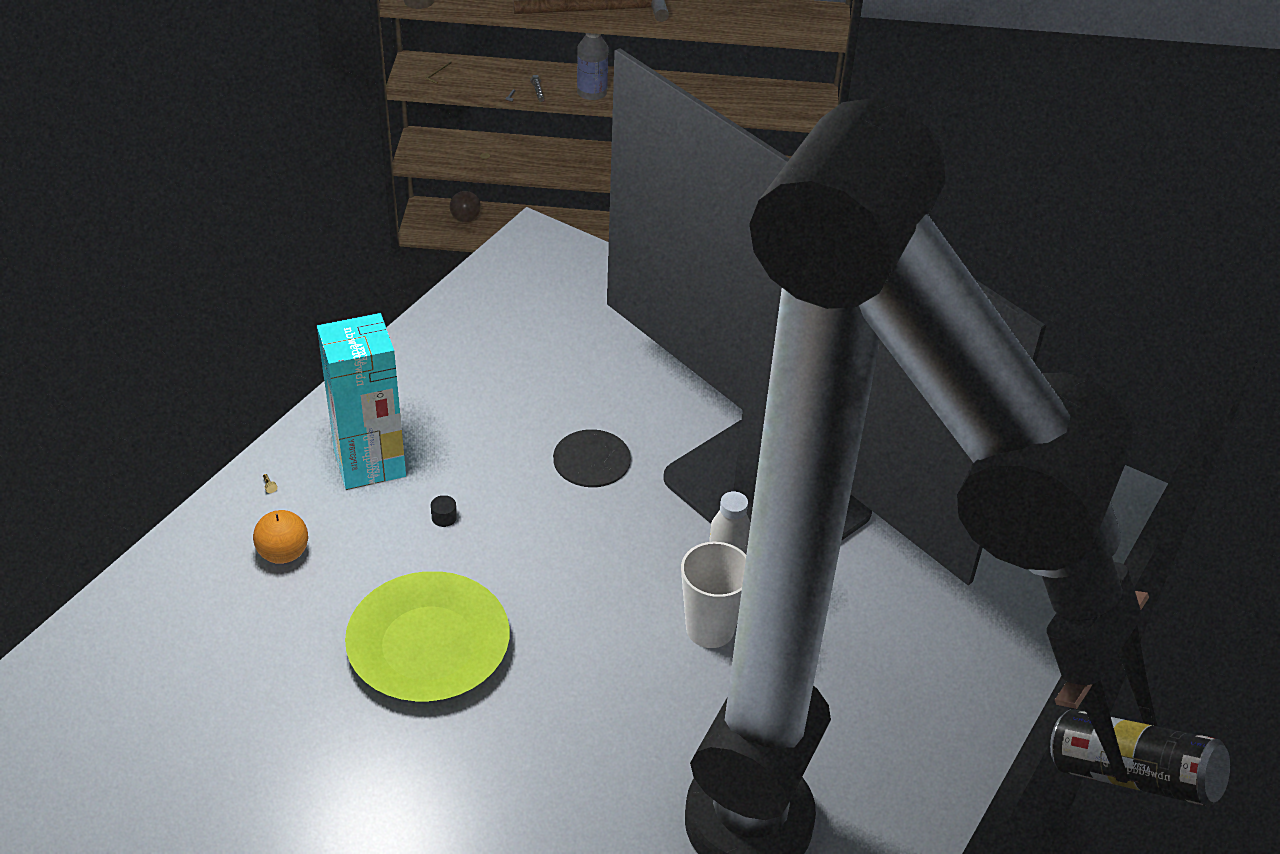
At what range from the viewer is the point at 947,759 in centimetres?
171.1

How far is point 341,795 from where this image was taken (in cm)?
165.3

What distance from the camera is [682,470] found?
1.982m

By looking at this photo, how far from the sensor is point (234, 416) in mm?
3035

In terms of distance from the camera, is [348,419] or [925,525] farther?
[348,419]

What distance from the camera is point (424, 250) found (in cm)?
340.5

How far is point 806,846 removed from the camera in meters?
1.614

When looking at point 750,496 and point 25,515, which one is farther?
point 25,515

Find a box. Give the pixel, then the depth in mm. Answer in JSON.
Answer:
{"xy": [362, 400], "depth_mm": 1859}

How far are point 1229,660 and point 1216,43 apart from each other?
6.600 feet

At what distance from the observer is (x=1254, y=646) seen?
273.9 cm

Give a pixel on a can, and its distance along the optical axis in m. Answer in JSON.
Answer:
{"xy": [1144, 758], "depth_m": 1.280}

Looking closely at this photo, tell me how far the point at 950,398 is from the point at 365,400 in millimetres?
912

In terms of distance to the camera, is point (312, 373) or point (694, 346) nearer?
point (694, 346)

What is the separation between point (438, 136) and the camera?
11.071 feet

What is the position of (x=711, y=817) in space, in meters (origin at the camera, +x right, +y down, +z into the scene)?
(0.071, 0.390, 1.611)

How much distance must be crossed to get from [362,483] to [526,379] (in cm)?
27.3

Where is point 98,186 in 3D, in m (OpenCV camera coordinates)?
(-1.180, -0.524, 3.518)

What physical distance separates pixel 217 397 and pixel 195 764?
149.5 cm
